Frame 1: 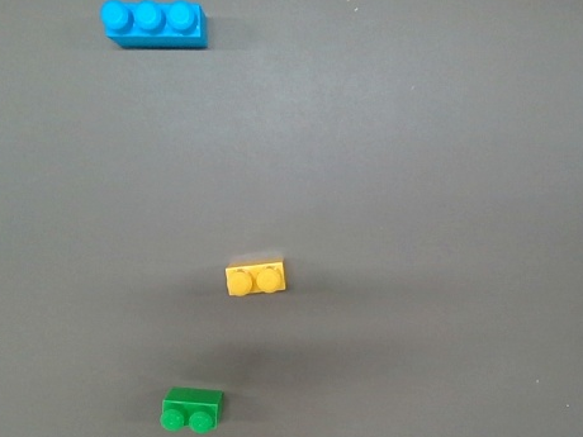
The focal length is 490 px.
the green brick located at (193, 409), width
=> 6.5 centimeters
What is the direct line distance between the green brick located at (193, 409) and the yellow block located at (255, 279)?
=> 16.9 centimeters
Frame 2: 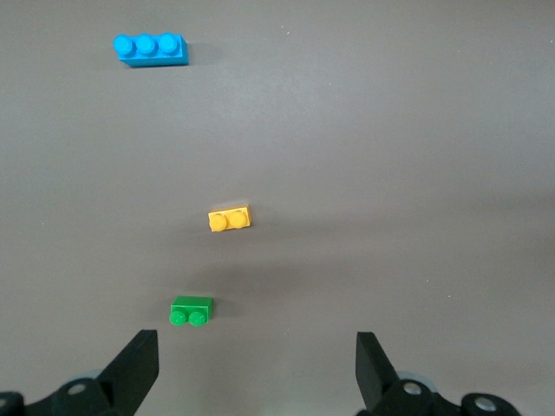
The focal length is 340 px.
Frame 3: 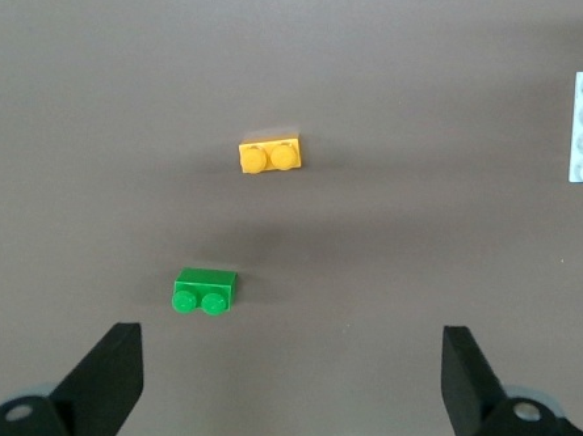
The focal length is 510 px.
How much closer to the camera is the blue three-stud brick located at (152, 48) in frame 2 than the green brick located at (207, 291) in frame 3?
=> 8.1 centimeters
